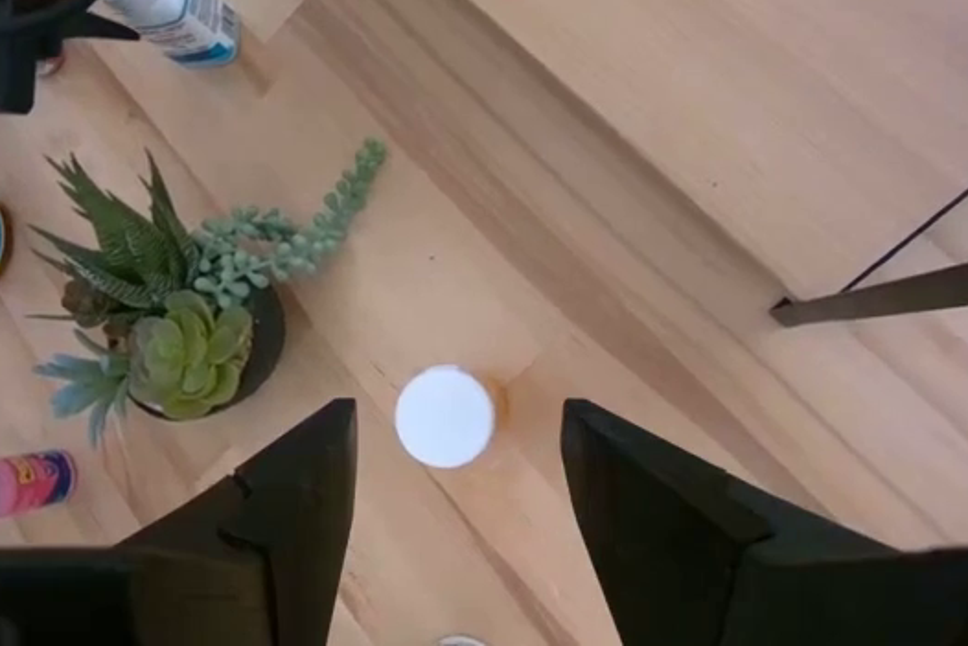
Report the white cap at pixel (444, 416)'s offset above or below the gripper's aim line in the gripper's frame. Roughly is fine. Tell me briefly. Go 8 cm down.
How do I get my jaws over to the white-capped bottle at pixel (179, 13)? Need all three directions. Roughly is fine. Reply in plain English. Approximately 15 cm to the left, 10 cm up and 30 cm forward.
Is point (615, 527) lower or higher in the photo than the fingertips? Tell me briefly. In the photo, point (615, 527) appears lower than the fingertips.
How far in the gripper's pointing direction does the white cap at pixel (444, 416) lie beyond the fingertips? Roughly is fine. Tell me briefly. 14 cm from the fingertips.
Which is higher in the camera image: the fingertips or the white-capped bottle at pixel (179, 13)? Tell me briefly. In the camera image, the white-capped bottle at pixel (179, 13) appears higher than the fingertips.
